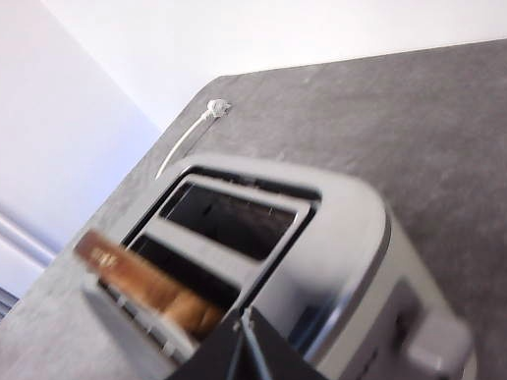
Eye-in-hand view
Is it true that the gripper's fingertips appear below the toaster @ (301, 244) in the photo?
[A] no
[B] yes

[B]

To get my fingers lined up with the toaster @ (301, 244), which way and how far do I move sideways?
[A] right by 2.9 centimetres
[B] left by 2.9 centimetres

[A]

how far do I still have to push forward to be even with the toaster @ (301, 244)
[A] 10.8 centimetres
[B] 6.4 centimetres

[A]

